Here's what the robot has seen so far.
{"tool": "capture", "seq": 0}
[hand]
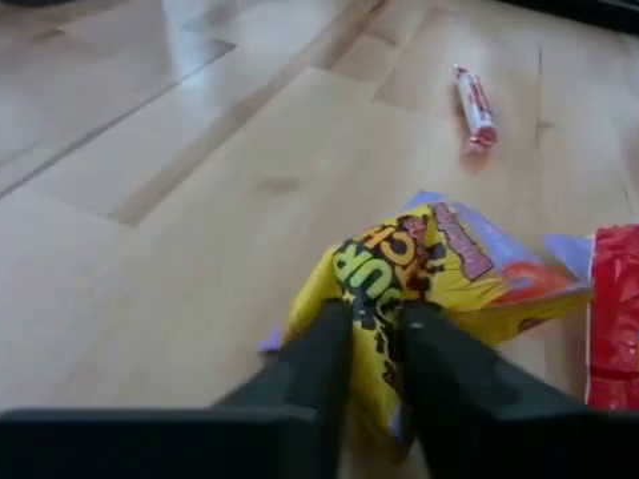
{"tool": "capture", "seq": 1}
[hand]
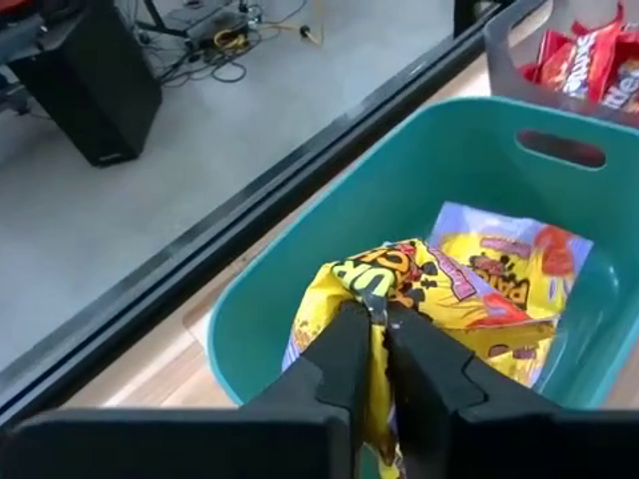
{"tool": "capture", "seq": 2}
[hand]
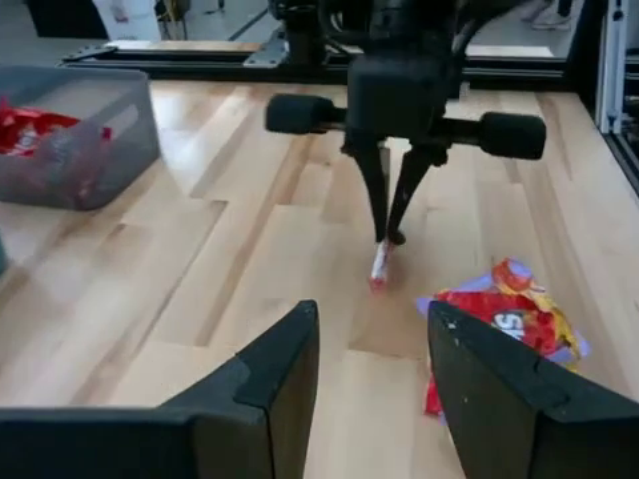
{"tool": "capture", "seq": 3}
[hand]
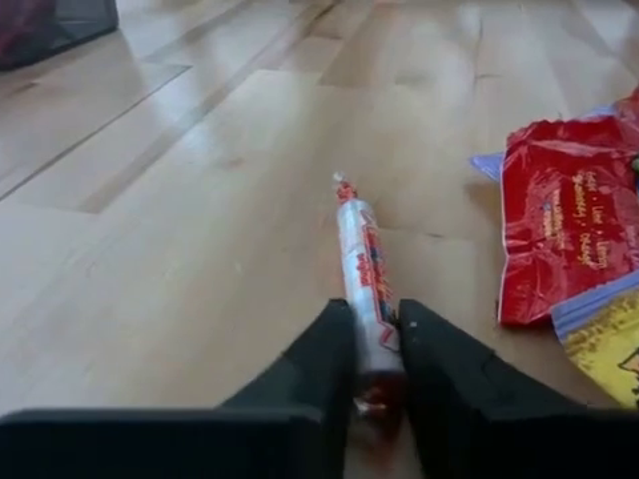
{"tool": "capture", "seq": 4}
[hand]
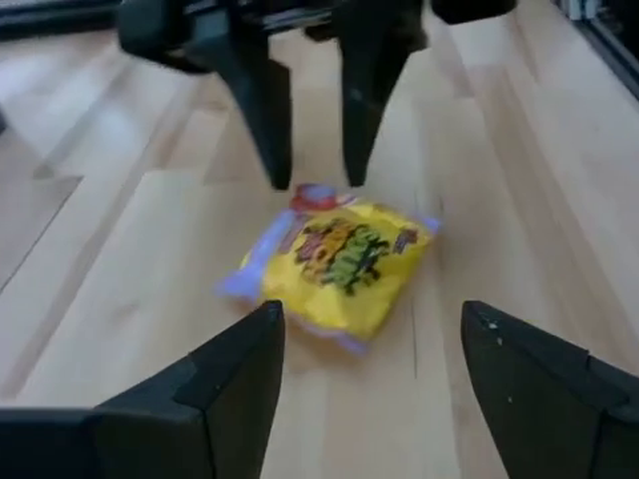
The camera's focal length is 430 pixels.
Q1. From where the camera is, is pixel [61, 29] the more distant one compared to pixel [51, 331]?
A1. yes

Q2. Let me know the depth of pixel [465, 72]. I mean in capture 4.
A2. 12.6 inches

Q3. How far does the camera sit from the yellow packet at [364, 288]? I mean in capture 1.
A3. 4.1 inches

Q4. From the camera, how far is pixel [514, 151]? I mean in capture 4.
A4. 9.7 inches

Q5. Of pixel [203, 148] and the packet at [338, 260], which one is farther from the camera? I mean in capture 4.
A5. pixel [203, 148]

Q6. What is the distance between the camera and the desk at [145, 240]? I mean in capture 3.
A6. 5.7 inches

